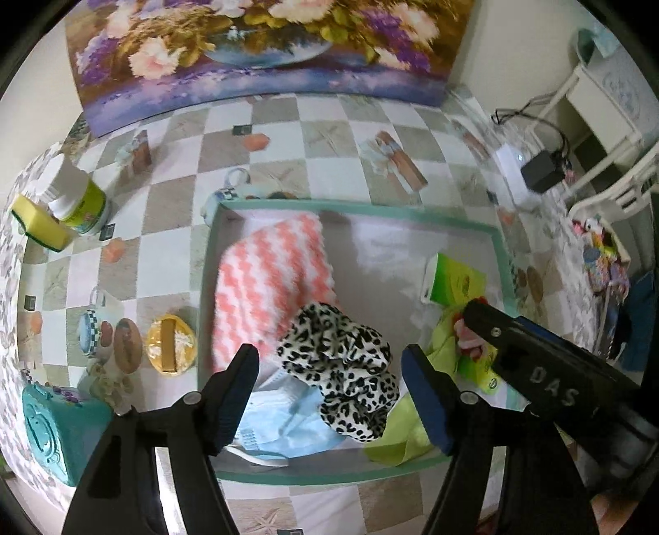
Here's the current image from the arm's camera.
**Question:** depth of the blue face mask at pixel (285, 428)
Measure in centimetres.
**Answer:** around 15.5 centimetres

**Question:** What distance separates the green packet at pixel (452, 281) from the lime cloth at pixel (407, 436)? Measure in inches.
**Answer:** around 5.9 inches

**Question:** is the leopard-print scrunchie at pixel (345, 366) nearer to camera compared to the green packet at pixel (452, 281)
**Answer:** yep

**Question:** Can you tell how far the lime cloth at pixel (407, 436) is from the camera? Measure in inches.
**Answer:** around 7.5 inches

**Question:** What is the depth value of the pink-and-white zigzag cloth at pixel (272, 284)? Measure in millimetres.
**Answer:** around 160 millimetres

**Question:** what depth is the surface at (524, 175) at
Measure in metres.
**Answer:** around 0.282 metres

